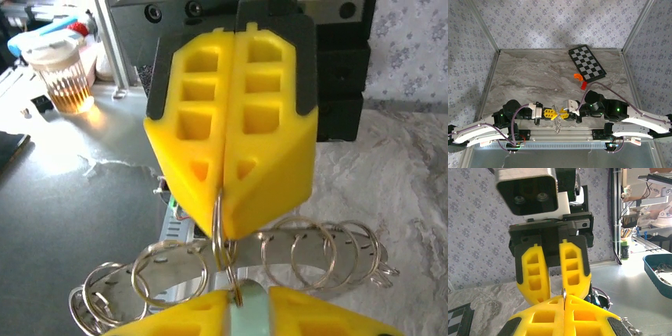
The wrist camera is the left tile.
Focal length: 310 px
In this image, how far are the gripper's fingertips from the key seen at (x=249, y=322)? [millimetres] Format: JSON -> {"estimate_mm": 7}
